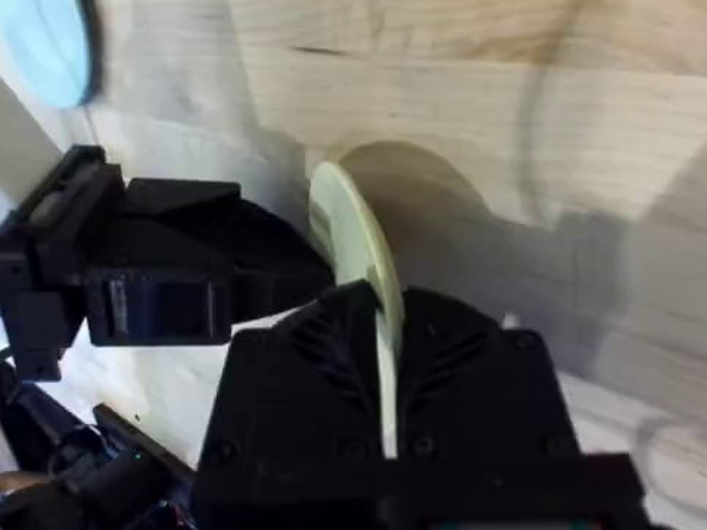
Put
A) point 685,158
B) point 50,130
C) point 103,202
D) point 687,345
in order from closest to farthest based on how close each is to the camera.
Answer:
point 685,158
point 687,345
point 103,202
point 50,130

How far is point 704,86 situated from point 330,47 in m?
0.14

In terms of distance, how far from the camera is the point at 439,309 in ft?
0.54

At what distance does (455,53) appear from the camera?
0.619ft

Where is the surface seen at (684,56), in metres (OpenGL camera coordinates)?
(0.093, 0.059, -0.146)

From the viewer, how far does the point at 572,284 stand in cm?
19.6

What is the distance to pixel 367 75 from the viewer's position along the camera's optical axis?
0.22 metres

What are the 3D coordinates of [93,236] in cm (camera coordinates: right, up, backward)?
(-9.7, 1.1, -20.7)

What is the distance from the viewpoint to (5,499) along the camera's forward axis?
487 mm

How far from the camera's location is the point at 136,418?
0.56 meters

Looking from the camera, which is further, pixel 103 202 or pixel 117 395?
pixel 117 395

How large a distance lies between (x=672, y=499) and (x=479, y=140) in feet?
0.52

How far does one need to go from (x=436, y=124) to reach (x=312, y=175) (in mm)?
75

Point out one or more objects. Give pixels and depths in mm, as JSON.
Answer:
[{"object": "blue plate", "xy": [44, 43], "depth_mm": 361}]

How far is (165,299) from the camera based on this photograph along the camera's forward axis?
0.692 ft

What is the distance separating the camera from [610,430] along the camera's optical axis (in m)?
0.21

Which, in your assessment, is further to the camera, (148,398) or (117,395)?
(117,395)

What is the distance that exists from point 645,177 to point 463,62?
73 millimetres
